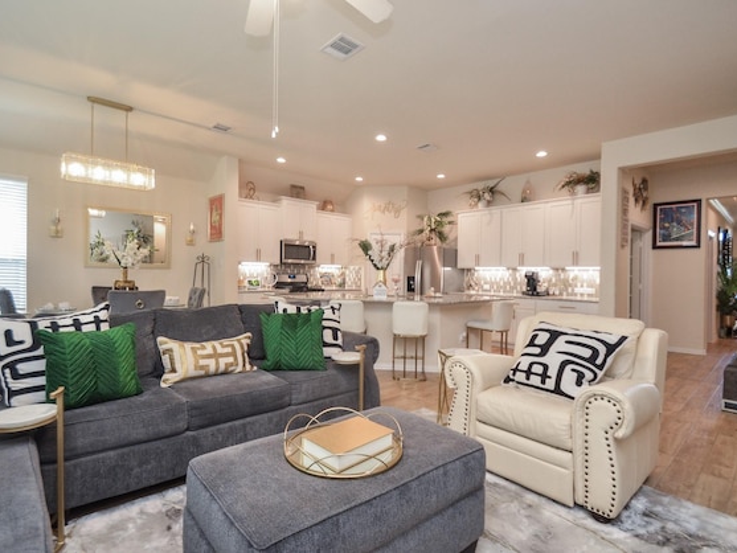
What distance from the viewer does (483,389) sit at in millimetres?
2495

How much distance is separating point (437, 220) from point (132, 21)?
15.1ft

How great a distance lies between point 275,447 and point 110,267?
526 cm

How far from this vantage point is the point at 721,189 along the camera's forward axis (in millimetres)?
6250

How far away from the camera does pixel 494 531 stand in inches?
75.4

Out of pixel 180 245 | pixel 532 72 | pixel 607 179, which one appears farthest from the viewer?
pixel 180 245

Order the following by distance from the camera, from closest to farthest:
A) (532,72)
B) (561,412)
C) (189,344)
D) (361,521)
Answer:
(361,521), (561,412), (189,344), (532,72)

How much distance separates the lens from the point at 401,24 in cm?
276

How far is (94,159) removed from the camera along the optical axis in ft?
12.5

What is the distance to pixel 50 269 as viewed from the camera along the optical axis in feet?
16.7

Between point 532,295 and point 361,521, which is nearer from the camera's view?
point 361,521

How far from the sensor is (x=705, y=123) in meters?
4.52

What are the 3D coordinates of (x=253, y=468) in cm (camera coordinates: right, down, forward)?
(-41, 68, 141)

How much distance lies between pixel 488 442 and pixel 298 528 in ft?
5.16

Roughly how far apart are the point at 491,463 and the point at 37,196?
603 cm

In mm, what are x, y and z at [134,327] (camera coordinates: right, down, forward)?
(-1387, 301, 2320)

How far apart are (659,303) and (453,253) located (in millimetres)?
3438

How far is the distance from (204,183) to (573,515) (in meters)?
6.31

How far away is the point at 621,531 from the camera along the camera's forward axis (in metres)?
1.93

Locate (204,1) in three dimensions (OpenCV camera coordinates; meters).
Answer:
(-1.04, -1.74, 2.51)

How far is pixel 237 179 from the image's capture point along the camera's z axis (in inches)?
237

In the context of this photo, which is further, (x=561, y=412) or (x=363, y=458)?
(x=561, y=412)

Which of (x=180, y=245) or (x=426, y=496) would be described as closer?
(x=426, y=496)
